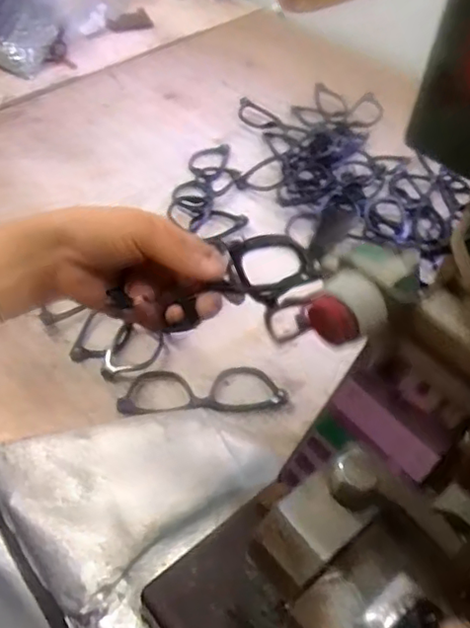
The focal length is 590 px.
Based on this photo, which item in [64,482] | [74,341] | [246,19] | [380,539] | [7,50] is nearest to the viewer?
[380,539]

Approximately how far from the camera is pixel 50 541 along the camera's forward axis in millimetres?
450

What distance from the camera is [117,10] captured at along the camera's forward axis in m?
1.15

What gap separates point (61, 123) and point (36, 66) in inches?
6.78

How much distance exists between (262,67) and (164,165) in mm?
329

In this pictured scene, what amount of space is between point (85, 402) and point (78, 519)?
0.389 ft

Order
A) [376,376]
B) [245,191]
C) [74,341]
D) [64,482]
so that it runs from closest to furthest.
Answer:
[376,376], [64,482], [74,341], [245,191]

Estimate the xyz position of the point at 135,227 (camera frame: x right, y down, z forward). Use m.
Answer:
(-0.070, -0.061, 0.411)

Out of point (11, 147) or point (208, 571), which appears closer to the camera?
point (208, 571)

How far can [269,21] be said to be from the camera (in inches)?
45.82

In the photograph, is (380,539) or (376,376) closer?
(380,539)

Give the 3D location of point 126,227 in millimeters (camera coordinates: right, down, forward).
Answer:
(-76, -60, 409)

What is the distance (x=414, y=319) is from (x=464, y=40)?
99 millimetres

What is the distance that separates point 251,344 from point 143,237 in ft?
0.78

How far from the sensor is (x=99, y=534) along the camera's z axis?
1.484 feet

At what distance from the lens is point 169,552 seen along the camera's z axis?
18.02 inches

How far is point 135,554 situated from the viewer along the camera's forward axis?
450 mm

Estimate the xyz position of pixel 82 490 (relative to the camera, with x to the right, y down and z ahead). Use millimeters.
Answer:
(-123, 142, 478)

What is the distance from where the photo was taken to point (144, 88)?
38.07 inches

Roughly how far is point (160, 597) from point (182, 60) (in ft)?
2.98

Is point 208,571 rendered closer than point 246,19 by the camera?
Yes

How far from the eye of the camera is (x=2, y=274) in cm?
39.8

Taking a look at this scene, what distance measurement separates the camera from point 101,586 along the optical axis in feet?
1.43
